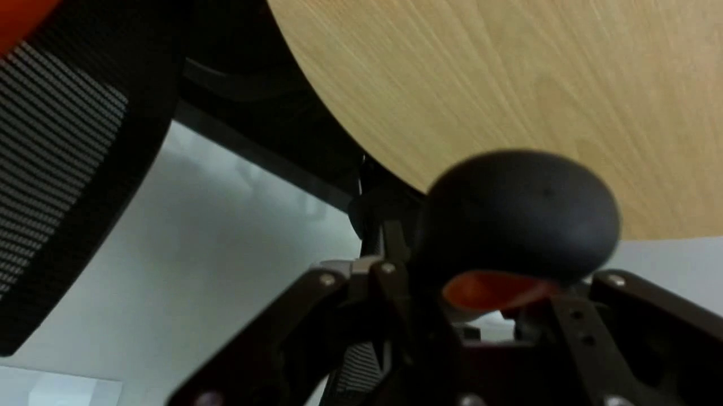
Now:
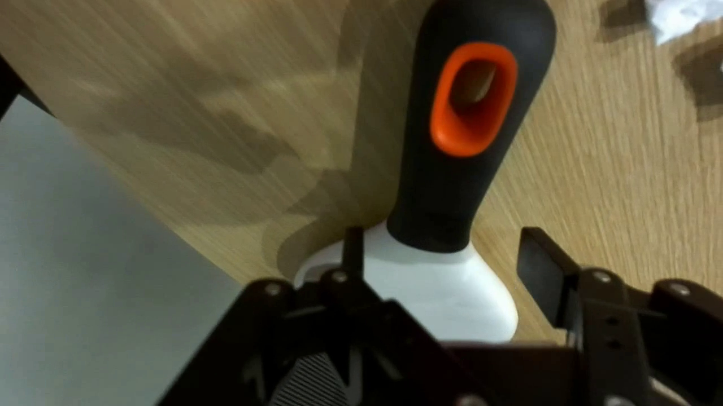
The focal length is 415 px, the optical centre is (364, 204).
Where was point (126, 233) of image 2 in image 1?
[201, 226]
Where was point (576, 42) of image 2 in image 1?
out of view
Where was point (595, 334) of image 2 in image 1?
on the gripper
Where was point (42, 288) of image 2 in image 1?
[149, 285]
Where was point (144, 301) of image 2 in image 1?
[233, 282]
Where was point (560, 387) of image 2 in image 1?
on the gripper
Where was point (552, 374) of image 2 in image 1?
on the gripper
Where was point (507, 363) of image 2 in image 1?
on the gripper
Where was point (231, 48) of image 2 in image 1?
out of view
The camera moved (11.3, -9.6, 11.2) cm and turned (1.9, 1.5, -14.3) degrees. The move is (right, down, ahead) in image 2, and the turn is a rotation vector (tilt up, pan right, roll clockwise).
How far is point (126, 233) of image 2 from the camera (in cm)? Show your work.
Same point in image 1: (201, 226)
Lens distortion: small
With the camera's turn undone = (201, 226) rotated by (-1.9, -1.5, 14.3) degrees = (186, 197)
Disparity in x = 186 - 126 = 60 px
Pixels from centre = 186 - 364 = -178 px
Depth = (focal length * move right - pixels from centre * move ahead) / disparity = (415 * 11.3 - (-178) * 11.2) / 60 = (4689.5 - (-1993.6)) / 60 = 6683.1 / 60 = 111.4 cm
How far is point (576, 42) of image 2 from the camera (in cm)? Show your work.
Same point in image 1: out of view, so can't triangulate
Depth by eye ~ 12.1 cm
